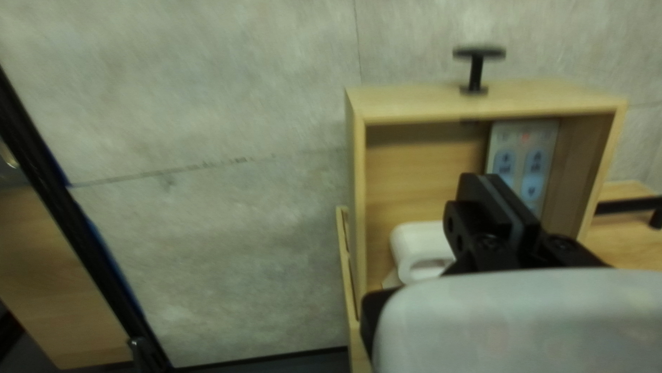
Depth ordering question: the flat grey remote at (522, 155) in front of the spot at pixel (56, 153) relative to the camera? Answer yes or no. Yes.
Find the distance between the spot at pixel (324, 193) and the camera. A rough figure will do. About 40 cm.
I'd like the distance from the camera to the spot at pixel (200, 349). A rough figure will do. About 52 cm.
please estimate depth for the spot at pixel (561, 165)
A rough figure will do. About 26 cm.
